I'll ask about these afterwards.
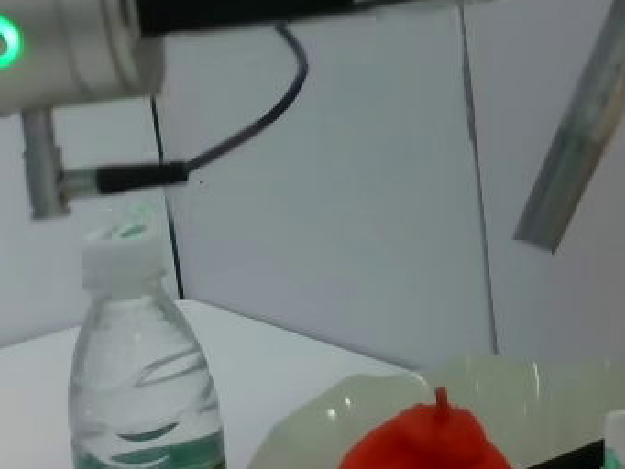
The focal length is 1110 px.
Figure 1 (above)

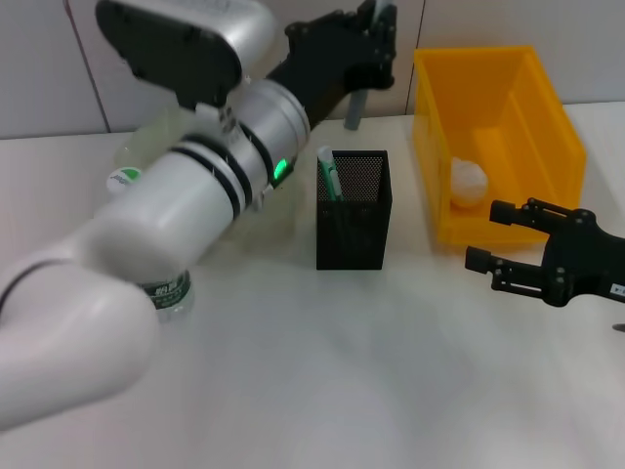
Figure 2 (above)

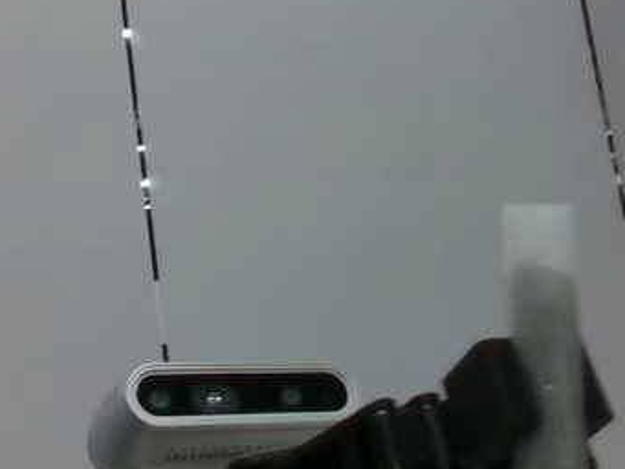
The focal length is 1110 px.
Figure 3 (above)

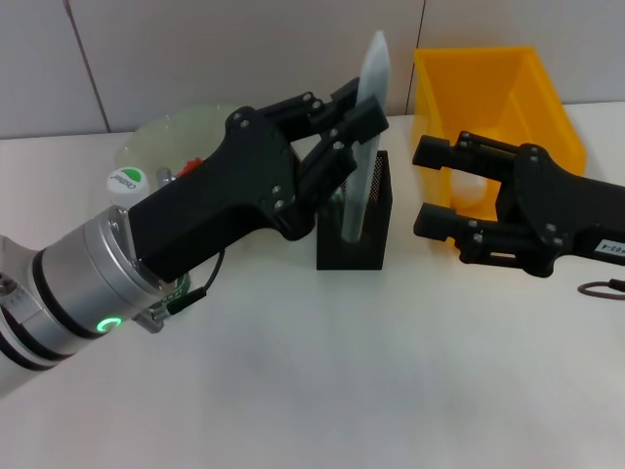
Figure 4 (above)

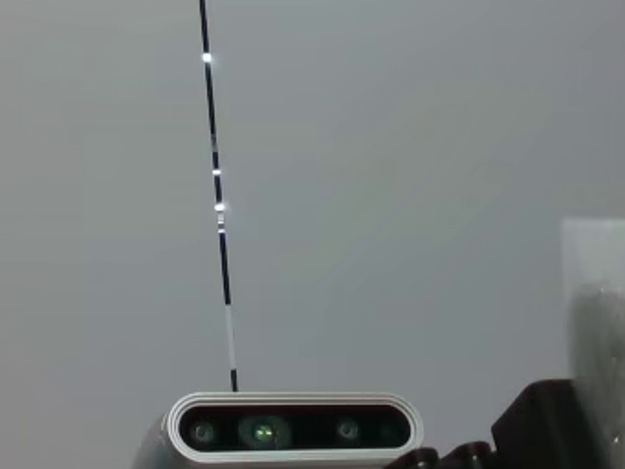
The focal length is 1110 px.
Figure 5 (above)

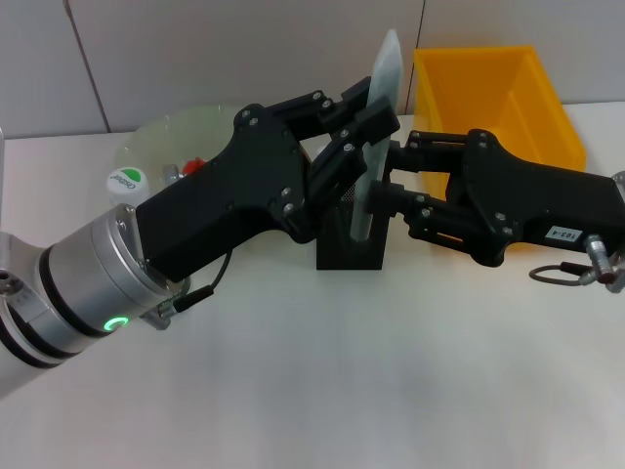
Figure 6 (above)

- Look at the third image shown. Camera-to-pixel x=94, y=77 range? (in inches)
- That's 34.5 inches.
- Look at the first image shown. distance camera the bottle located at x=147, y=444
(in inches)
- Its depth is about 17.1 inches.
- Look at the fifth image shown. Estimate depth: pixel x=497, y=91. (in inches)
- Estimated at 35.6 inches.
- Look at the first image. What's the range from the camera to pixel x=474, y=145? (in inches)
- 26.2 inches from the camera.
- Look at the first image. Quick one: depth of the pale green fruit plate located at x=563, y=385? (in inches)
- Estimated at 23.1 inches.
